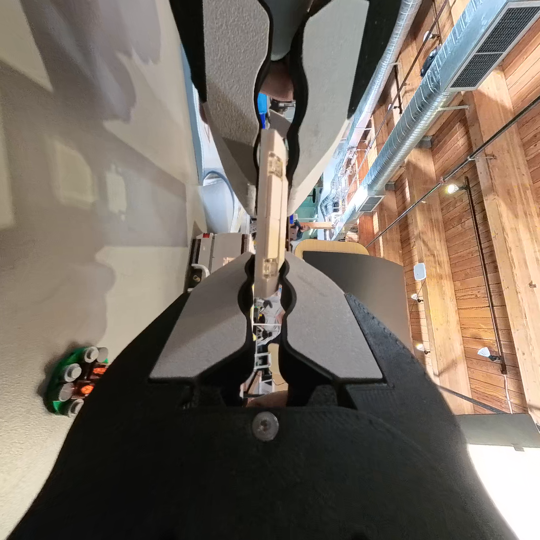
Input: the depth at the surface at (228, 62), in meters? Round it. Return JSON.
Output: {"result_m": 0.10}
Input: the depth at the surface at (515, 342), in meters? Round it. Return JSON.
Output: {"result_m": 2.07}
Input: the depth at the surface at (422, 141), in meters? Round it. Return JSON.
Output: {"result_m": 3.65}
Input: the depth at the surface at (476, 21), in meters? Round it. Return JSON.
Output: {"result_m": 1.85}
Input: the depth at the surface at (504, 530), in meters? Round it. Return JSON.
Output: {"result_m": 0.04}
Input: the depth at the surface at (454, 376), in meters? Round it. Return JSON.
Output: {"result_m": 3.07}
